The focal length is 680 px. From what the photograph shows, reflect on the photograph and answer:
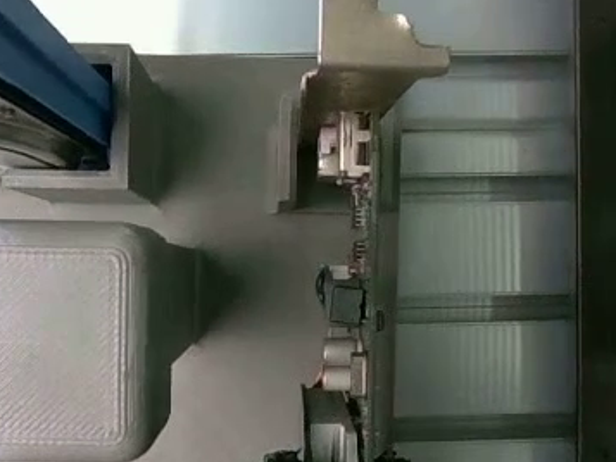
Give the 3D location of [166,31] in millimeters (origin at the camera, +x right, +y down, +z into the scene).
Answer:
(-46, -65, 226)

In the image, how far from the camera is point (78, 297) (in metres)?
0.076

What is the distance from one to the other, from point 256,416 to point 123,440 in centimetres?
14.3

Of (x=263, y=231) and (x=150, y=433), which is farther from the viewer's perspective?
(x=263, y=231)

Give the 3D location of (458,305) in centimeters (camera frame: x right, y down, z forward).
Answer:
(5.0, 2.5, 22.5)

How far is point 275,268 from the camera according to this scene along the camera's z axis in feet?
0.715

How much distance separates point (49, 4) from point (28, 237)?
0.175 metres

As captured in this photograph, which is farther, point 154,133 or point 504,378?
point 504,378

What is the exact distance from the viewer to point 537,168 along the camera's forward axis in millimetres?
227

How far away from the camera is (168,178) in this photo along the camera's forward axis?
217mm

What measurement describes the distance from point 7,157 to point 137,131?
0.123 feet

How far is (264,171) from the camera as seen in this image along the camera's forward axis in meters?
0.219

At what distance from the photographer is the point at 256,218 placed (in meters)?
0.218

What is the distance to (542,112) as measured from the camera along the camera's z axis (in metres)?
0.228

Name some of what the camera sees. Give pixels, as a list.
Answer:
- gpu [349, 293]

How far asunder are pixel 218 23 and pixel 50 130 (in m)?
0.096

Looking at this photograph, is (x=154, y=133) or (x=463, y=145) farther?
(x=463, y=145)

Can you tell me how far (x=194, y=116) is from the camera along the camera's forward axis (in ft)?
0.721
